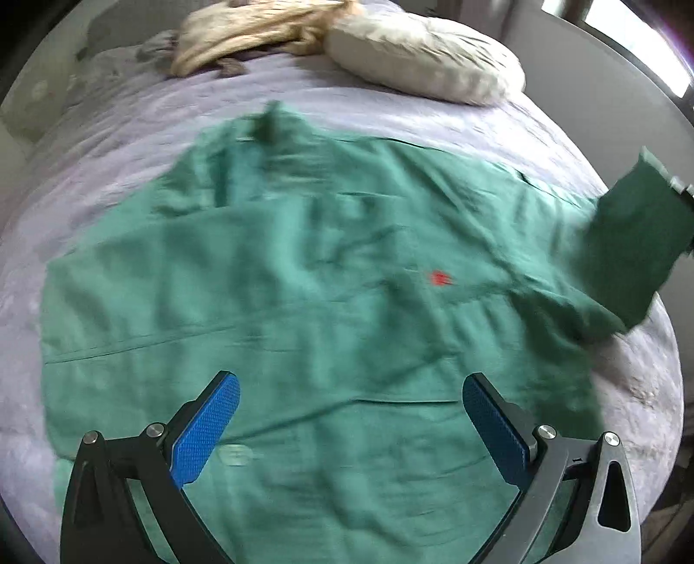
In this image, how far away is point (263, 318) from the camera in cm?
16.9

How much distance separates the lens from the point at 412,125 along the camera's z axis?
0.274 metres

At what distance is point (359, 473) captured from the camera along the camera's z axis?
134 mm

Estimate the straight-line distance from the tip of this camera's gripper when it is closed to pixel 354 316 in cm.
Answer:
4.8

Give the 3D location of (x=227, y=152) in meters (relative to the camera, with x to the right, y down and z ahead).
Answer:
(-0.118, -0.137, 0.212)

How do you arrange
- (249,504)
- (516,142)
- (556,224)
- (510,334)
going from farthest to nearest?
(516,142) → (556,224) → (510,334) → (249,504)

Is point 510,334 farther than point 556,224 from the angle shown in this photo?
No

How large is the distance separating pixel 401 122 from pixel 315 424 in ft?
1.075

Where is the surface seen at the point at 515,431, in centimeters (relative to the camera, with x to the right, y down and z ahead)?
(5.0, 4.2, 6.2)

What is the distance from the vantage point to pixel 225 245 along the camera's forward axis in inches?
7.42

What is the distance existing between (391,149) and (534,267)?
0.172 meters

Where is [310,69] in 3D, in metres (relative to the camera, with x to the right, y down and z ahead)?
(-0.069, -0.399, 0.347)

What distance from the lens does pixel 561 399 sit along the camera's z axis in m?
0.154

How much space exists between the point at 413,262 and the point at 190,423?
17.4cm

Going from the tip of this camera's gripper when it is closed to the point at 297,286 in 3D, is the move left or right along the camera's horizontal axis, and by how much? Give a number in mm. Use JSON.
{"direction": "left", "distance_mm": 35}

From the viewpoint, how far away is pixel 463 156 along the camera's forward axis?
0.765 feet

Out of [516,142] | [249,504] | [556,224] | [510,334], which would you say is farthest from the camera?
[516,142]

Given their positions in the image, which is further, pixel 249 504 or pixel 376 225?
pixel 376 225

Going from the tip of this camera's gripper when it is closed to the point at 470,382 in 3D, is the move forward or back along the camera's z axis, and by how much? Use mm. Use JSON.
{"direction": "back", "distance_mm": 35}

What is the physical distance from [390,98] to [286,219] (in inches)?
10.71

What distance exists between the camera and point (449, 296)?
0.610 feet

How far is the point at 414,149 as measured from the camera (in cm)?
22.5

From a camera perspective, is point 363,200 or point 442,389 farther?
point 363,200

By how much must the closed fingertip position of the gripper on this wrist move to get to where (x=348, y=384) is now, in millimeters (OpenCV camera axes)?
(-1, 20, 27)

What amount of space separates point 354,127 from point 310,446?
0.988 ft

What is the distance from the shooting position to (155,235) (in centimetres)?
18.9

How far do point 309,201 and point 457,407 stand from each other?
0.191m
